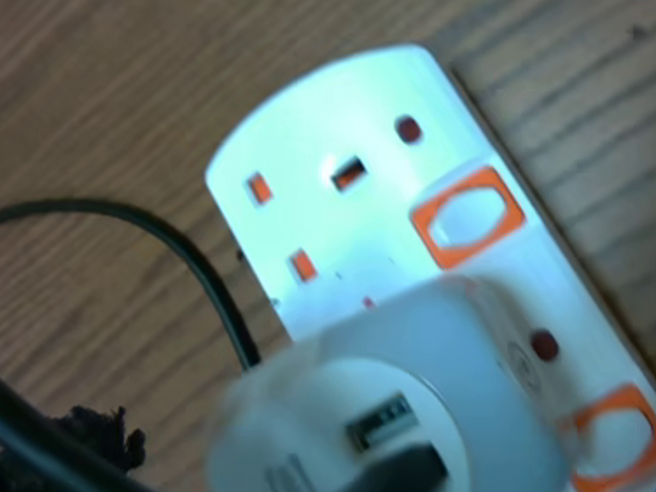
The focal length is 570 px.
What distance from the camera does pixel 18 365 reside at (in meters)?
0.228

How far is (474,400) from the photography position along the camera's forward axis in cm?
8.6

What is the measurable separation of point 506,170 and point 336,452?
6.8 centimetres

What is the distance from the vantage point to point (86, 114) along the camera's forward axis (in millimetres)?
206

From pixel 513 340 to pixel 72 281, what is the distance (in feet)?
0.549

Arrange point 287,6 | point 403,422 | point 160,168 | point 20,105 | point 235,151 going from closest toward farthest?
point 403,422 < point 235,151 < point 287,6 < point 160,168 < point 20,105

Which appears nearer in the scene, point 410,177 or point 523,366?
point 523,366

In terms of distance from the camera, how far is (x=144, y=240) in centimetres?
19.7

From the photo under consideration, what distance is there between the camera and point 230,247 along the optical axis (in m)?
0.180

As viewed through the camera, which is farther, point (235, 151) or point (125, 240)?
point (125, 240)

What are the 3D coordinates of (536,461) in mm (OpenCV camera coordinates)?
(33, 34, 86)

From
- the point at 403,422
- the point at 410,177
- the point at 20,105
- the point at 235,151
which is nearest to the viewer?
the point at 403,422

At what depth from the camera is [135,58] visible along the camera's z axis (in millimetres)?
194

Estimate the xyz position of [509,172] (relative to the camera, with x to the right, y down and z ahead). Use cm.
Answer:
(4.0, -1.6, 12.1)

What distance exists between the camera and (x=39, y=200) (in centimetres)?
21.8

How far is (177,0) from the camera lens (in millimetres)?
185

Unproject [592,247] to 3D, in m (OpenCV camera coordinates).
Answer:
(0.063, 0.001, 0.129)

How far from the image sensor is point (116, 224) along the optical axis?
20.2 centimetres

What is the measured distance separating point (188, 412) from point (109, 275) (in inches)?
2.12

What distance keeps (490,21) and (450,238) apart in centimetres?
6.0

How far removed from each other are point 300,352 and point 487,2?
99 millimetres

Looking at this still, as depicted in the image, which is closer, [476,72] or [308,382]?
[308,382]

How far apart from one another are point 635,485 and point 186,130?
0.513ft
